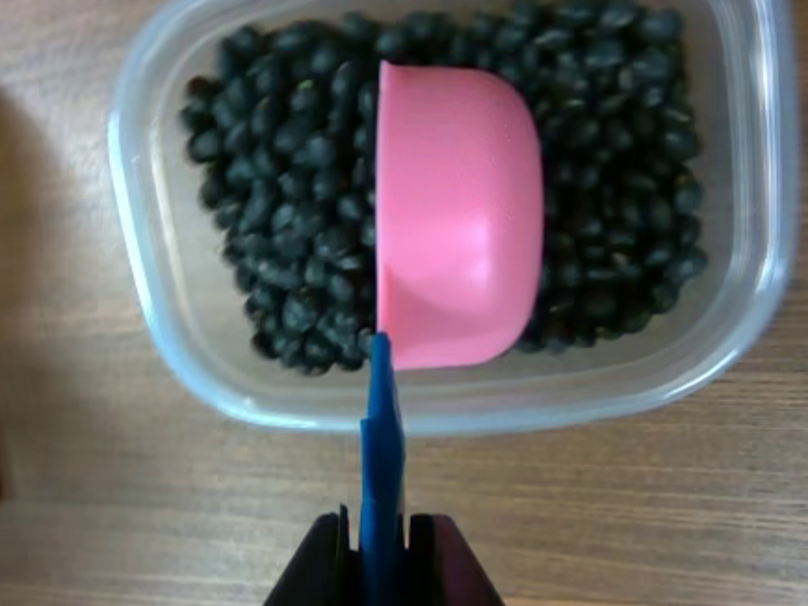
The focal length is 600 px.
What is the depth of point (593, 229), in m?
0.158
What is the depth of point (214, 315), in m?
0.176
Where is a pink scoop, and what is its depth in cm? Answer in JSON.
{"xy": [459, 179], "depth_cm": 11.8}
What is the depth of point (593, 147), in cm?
15.7
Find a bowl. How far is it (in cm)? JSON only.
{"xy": [537, 391], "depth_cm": 15.0}
